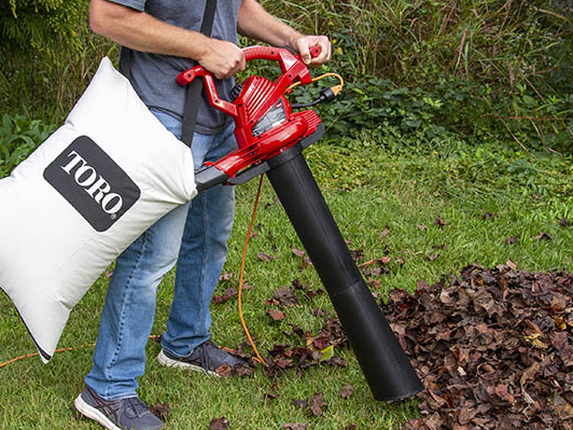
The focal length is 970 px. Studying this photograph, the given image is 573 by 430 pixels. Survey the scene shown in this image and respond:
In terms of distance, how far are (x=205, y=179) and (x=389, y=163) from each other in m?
3.11

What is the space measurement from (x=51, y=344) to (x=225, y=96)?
947 millimetres

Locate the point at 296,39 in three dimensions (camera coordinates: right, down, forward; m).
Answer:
(0.03, -0.57, 3.16)

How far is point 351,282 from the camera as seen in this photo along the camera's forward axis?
126 inches

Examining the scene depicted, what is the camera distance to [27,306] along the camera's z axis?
114 inches

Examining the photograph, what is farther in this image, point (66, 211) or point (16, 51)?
point (16, 51)

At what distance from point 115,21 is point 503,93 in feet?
14.3

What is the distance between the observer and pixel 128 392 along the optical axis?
10.7 ft

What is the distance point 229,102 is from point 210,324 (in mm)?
1145

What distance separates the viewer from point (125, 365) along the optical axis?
3209mm

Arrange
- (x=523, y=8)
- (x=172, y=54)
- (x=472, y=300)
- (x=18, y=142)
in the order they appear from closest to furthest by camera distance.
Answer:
(x=172, y=54) → (x=472, y=300) → (x=18, y=142) → (x=523, y=8)

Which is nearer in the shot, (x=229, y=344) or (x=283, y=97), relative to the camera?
(x=283, y=97)

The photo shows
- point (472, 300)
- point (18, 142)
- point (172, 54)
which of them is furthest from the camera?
point (18, 142)

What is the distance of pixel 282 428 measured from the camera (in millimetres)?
3263

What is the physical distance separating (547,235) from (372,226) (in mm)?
872

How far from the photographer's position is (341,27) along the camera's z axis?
6.78 m

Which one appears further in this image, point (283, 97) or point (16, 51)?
point (16, 51)

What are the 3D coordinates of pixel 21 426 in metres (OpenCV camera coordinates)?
(-0.88, 0.70, 3.23)

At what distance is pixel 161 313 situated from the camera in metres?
4.20

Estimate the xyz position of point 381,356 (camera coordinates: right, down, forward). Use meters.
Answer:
(0.31, 0.46, 3.26)

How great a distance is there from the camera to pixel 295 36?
3184 mm

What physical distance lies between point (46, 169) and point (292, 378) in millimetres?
1259

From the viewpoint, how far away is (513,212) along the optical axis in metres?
5.29
